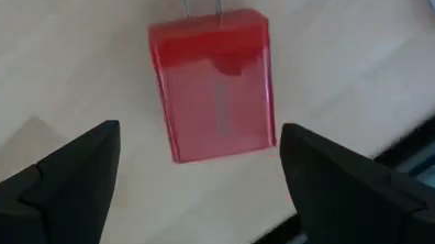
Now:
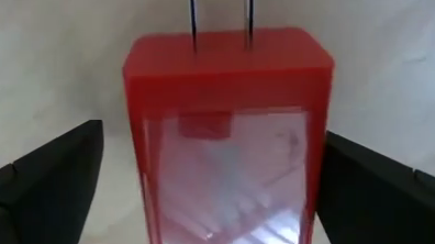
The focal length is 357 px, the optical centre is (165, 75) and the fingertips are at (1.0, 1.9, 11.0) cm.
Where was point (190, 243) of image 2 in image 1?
[198, 151]
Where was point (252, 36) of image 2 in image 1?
[220, 17]
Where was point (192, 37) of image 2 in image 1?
[184, 17]
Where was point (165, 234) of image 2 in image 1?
[181, 147]
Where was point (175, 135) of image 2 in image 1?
[181, 76]
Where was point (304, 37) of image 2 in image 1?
[251, 15]
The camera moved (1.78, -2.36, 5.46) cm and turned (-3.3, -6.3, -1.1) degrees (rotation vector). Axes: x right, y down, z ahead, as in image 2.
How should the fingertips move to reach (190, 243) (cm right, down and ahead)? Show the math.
Same point in image 1: (198, 151)
Lens distortion: small
Corrected for the turn = (198, 151) rotated by (3.3, 6.3, 1.1) degrees = (236, 132)
Shift in y = 132 - 243 = -111 px
Pixels from centre = 132 - 75 = 57 px
Depth = (focal length * move down - pixels from centre * move ahead) / shift = (357 * (-2.36) - 57 * 5.46) / (-111) = (-842.52 - 311.22) / (-111) = -1153.74 / (-111) = 10.4 cm
Right of the camera = (x - centre x) * depth / focal length = (190 - 165) * 10.4 / 357 = 0.7 cm
Down from the camera = (y - centre y) * depth / focal length = (243 - 75) * 10.4 / 357 = 4.9 cm
Offset = (right, down, depth) - fingertips = (0.7, 4.9, 10.4) - (1.0, 1.9, 11.0) = (-0.3, 3.0, -0.6) cm
Between the fingers? no
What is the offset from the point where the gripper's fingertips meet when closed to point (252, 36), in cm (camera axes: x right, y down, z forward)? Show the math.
Same point in image 1: (220, 17)
Lens distortion: small
Corrected for the turn = (220, 17) rotated by (3.3, 6.3, 1.1) degrees = (263, -5)
Shift in y = -5 - 36 = -41 px
Pixels from centre = -5 - 75 = -80 px
Depth = (focal length * move down - pixels from centre * move ahead) / shift = (357 * (-2.36) - (-80) * 5.46) / (-41) = (-842.52 - (-436.8)) / (-41) = -405.72 / (-41) = 9.9 cm
Right of the camera = (x - centre x) * depth / focal length = (252 - 165) * 9.9 / 357 = 2.4 cm
Down from the camera = (y - centre y) * depth / focal length = (36 - 75) * 9.9 / 357 = -1.1 cm
Offset = (right, down, depth) - fingertips = (2.4, -1.1, 9.9) - (1.0, 1.9, 11.0) = (1.4, -3.0, -1.1) cm
Between the fingers? no
